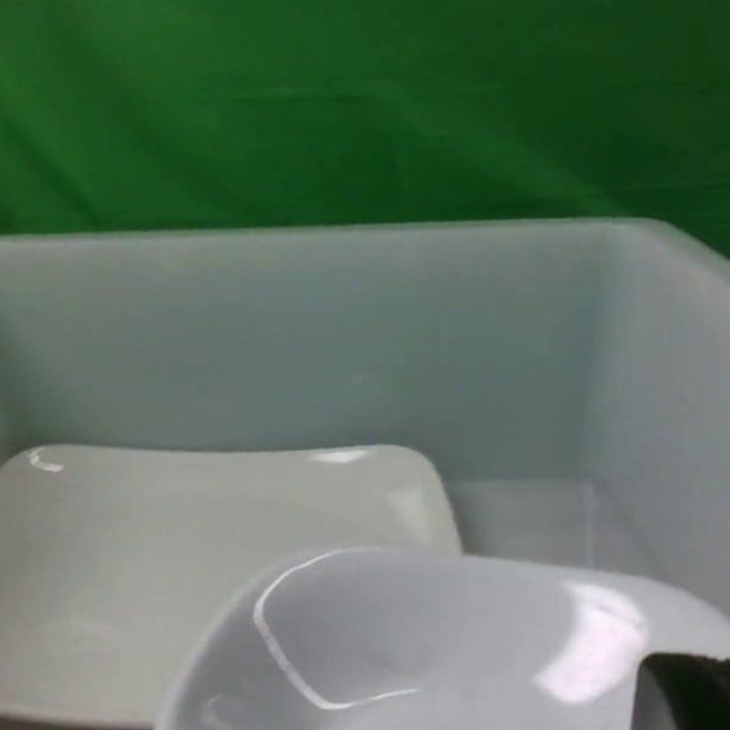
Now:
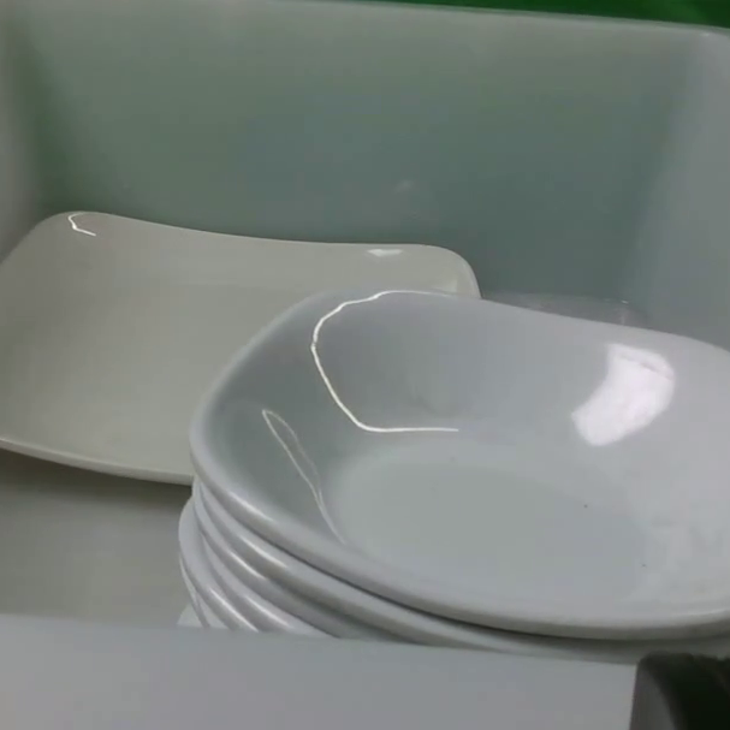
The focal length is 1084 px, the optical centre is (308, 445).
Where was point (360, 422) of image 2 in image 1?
[323, 701]
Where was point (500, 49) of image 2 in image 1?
[434, 259]
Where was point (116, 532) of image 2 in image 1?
out of view
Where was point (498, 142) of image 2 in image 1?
[443, 342]
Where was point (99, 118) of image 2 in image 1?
[57, 359]
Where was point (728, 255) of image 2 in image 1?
[677, 436]
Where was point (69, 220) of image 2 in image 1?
[33, 457]
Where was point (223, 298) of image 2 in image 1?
[193, 519]
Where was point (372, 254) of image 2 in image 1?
[335, 458]
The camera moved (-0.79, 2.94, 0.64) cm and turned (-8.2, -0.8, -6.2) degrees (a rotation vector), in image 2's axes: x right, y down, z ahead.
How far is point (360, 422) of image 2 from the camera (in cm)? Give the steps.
In image 1: (323, 701)
Lens distortion: small
With the camera's turn undone = (323, 701) rotated by (8.2, 0.8, 6.2) degrees = (319, 543)
Shift in y = 543 - 422 = 121 px
Pixels from centre = 543 - 445 = 98 px
Depth = (focal length * move down - pixels from centre * move ahead) / shift = (1084 * 2.94 - 98 * 0.64) / 121 = (3186.96 - 62.72) / 121 = 3124.24 / 121 = 25.8 cm
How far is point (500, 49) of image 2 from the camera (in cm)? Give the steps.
In image 1: (434, 259)
Lens distortion: small
With the camera's turn undone = (434, 259) rotated by (8.2, 0.8, 6.2) degrees = (483, 110)
Shift in y = 110 - 49 = 61 px
Pixels from centre = 110 - 445 = -335 px
Depth = (focal length * move down - pixels from centre * move ahead) / shift = (1084 * 2.94 - (-335) * 0.64) / 61 = (3186.96 - (-214.4)) / 61 = 3401.36 / 61 = 55.8 cm
